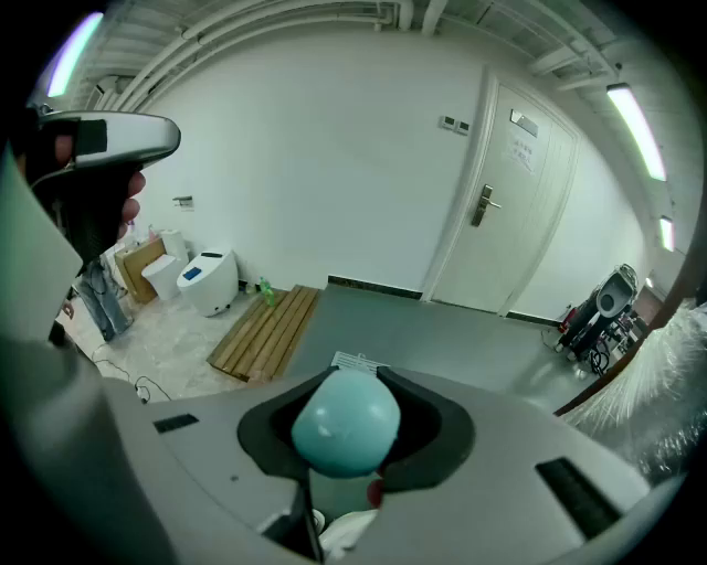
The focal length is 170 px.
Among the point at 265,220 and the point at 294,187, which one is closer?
the point at 294,187

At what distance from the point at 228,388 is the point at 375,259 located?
175.5cm

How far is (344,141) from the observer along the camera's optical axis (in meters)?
1.109

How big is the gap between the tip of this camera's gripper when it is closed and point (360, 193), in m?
1.476

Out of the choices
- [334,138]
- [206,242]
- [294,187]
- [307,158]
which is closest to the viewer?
[334,138]

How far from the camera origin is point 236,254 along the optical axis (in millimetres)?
1810

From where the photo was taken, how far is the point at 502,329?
158.7 cm

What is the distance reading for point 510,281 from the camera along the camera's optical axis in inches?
61.05

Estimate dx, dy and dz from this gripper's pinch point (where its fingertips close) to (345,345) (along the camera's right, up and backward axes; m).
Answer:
(-0.070, -0.417, -1.107)

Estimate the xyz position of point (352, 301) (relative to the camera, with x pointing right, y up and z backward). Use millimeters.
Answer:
(-24, -179, -1637)

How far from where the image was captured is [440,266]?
5.190 ft

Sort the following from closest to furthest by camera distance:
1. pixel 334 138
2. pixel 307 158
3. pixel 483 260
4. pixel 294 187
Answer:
pixel 334 138 < pixel 307 158 < pixel 294 187 < pixel 483 260

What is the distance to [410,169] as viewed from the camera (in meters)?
1.169

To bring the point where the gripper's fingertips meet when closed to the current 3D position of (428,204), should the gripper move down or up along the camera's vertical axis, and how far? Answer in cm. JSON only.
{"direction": "up", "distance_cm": 73.8}

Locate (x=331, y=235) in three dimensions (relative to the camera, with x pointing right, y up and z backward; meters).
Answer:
(-0.225, 0.464, -1.563)

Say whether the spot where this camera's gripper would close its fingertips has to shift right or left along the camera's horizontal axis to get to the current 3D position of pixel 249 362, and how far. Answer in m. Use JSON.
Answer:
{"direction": "left", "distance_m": 0.799}

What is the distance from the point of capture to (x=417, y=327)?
58.12 inches

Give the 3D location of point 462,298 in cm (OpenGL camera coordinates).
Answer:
(126.0, -17.4, -177.3)

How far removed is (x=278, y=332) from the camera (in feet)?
4.404

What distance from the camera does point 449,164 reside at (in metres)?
1.095

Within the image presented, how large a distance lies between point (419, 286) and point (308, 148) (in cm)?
170.3

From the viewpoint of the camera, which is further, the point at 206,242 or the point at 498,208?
the point at 206,242

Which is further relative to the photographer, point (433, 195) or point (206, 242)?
point (206, 242)

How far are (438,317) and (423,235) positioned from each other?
2.792 ft

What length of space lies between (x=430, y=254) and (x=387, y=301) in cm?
64.8

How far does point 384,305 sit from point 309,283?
89.0 cm

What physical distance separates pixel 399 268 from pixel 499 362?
1.371 meters
